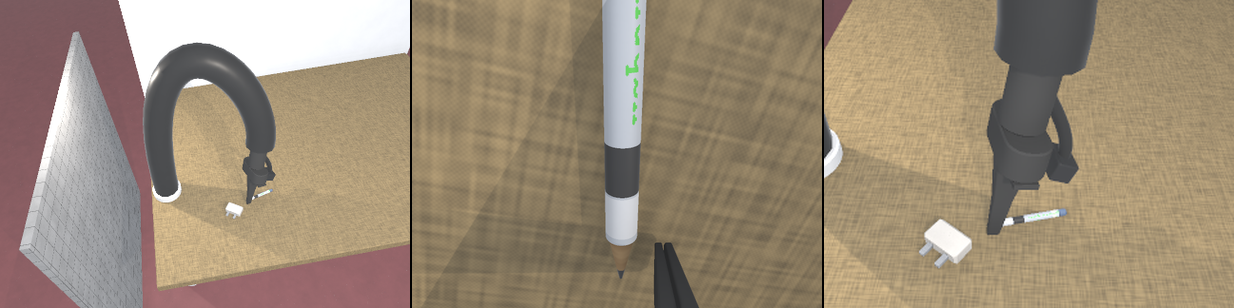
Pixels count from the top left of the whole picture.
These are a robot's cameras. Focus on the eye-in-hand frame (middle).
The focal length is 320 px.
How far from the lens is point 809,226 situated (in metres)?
0.094

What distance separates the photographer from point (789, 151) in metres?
0.082

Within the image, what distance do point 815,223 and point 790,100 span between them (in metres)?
0.041

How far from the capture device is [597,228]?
0.289 feet

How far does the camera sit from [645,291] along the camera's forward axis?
100 millimetres

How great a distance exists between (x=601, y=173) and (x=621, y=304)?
0.049 m

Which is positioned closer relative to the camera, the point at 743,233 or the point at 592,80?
the point at 592,80

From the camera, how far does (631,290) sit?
10.0 centimetres

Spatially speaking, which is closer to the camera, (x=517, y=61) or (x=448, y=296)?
(x=517, y=61)

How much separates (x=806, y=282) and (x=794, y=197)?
0.118 feet

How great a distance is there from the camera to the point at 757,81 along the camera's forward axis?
73 mm

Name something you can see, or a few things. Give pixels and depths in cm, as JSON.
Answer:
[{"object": "pen", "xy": [623, 120], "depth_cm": 6.6}]

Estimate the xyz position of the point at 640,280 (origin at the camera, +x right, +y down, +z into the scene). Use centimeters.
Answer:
(0.7, 3.9, 9.8)

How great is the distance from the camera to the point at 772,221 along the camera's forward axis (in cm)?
9.2

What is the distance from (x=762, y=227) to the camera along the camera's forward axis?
0.093 meters

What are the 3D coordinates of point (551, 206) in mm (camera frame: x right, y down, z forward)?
(-17, 14, 84)

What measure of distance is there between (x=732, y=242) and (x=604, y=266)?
1.53 inches
